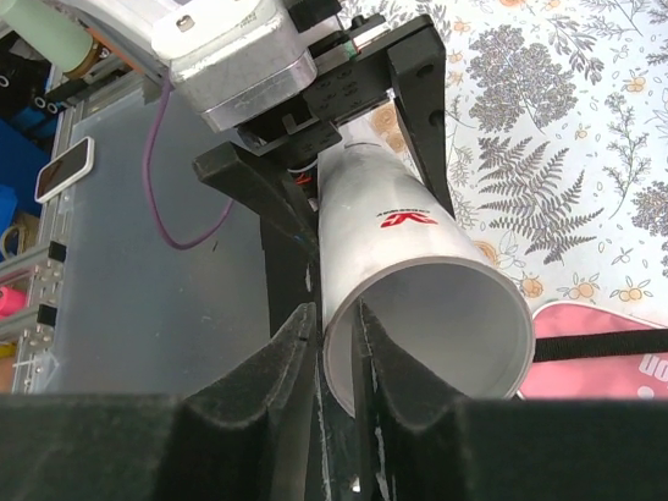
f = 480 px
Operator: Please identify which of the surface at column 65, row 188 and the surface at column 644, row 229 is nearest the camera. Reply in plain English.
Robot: Of the surface at column 65, row 188 and the surface at column 644, row 229, nearest the camera position is the surface at column 644, row 229.
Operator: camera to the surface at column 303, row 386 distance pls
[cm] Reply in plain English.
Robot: The surface at column 303, row 386 sits 9.3 centimeters from the camera.
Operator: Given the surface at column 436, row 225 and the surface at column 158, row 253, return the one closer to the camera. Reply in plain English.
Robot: Of the surface at column 436, row 225 and the surface at column 158, row 253, the camera is closer to the surface at column 436, row 225.
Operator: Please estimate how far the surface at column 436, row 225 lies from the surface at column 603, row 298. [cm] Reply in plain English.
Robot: The straight-line distance between the surface at column 436, row 225 and the surface at column 603, row 298 is 30.3 centimeters.
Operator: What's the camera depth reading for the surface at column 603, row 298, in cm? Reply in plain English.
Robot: Along the camera's viewing axis, the surface at column 603, row 298 is 40.0 centimeters out.
